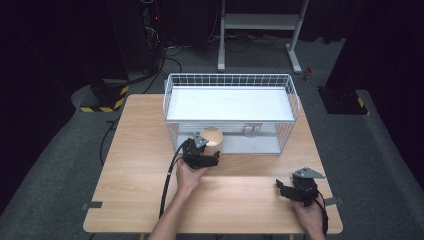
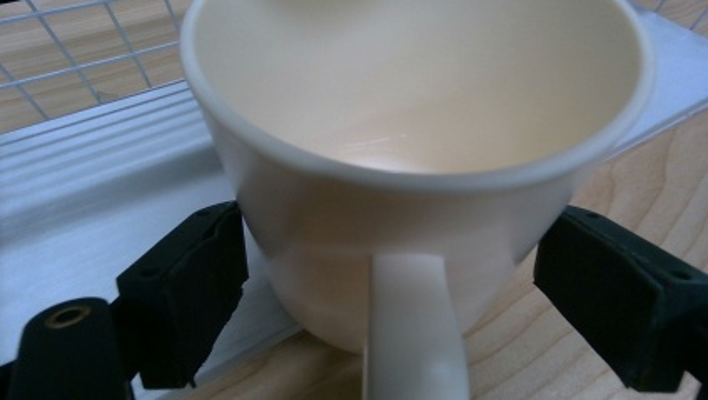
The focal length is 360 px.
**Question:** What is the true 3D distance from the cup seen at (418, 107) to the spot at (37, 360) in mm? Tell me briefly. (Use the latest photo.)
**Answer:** Roughly 125 mm.

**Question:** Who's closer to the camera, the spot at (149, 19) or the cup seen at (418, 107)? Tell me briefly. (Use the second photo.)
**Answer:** the cup seen at (418, 107)

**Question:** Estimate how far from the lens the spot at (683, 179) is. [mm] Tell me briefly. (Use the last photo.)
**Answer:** 182 mm, roughly.

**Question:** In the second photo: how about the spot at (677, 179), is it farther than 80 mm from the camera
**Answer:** Yep

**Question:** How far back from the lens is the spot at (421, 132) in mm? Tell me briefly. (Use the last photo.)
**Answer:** It's roughly 145 mm from the lens.

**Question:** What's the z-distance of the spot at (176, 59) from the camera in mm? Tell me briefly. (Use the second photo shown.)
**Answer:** It's roughly 230 mm from the lens.

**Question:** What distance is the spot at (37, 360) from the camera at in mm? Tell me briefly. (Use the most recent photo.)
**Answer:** 53 mm, roughly.

